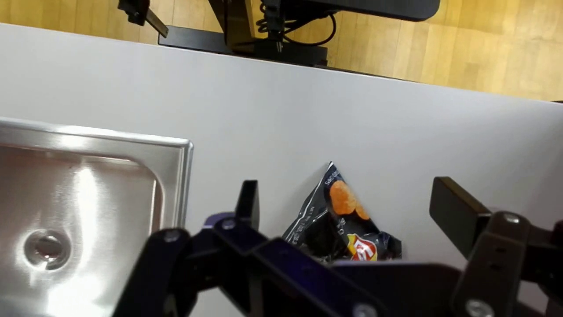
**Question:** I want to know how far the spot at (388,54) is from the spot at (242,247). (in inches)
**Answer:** 50.0 in

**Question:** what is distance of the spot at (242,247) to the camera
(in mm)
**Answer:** 99 mm

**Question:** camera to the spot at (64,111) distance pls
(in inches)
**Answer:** 15.5 in

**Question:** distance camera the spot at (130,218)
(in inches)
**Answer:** 20.0 in

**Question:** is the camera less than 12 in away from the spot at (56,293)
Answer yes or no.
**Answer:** No

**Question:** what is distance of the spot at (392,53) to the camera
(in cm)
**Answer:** 122.9 cm

